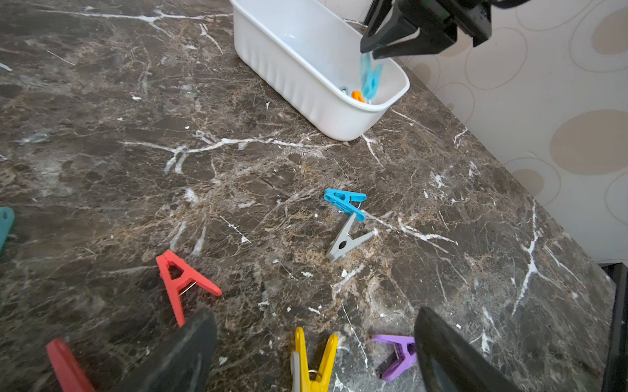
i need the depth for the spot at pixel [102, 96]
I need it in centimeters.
Roughly 21.3 cm from the viewpoint.

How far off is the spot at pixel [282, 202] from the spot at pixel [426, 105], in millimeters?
approx 391 mm

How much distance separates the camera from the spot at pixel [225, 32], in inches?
It's about 13.4 in away.

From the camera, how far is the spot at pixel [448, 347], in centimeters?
7.3 cm, roughly.

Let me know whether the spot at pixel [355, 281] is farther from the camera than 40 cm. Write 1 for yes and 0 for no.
0

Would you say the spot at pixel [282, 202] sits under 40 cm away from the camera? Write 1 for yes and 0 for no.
1

